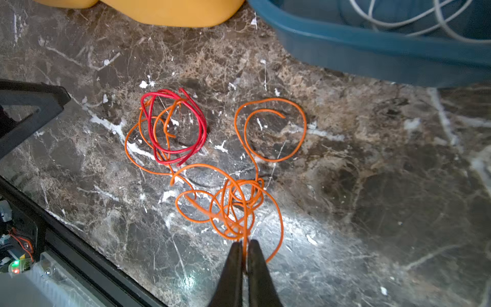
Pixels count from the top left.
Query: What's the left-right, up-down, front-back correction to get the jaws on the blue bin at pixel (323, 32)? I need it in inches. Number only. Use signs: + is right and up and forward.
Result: (1.2, 3.8, 0.7)
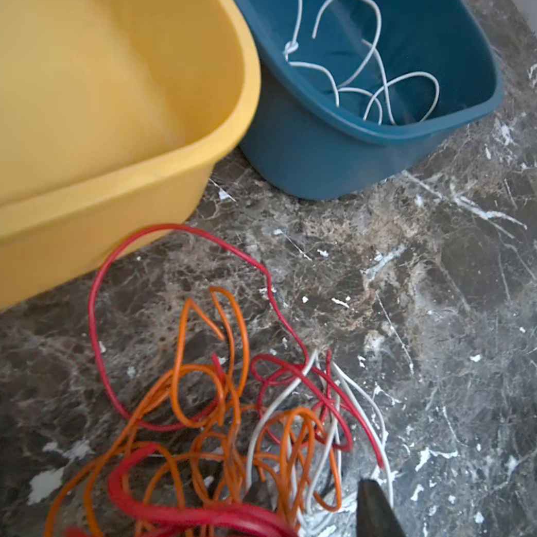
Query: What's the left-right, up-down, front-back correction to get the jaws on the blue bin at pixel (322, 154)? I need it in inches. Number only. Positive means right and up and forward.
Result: (0.2, 3.0, 3.9)
